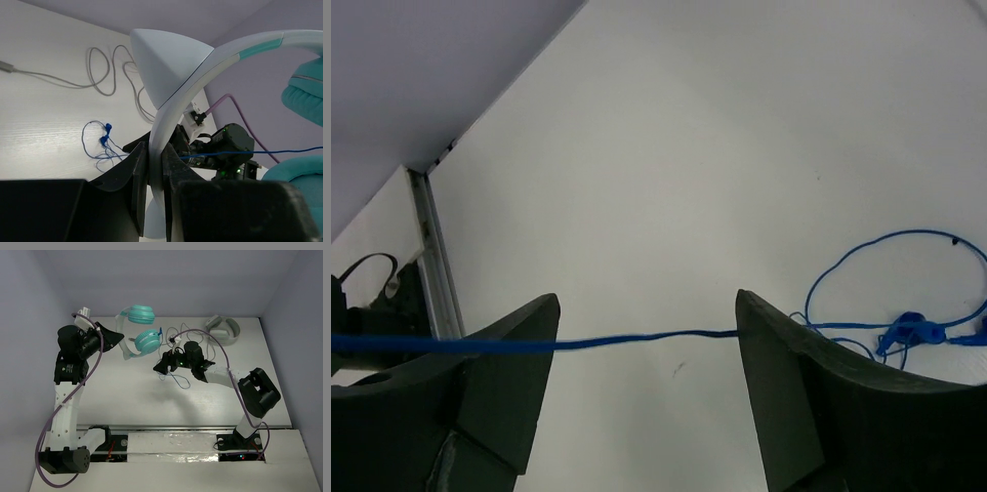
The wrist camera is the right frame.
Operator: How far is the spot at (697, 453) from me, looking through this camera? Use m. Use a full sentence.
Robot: The distance from the camera to the spot at (697, 453) is 0.259 metres.
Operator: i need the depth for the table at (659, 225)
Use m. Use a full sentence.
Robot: The camera sees the table at (659, 225) at a depth of 0.331 metres.
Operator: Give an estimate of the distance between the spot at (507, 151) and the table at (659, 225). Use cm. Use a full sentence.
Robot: From the spot at (507, 151) to the table at (659, 225) it is 25.2 centimetres.
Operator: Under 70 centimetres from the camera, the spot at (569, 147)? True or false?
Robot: true
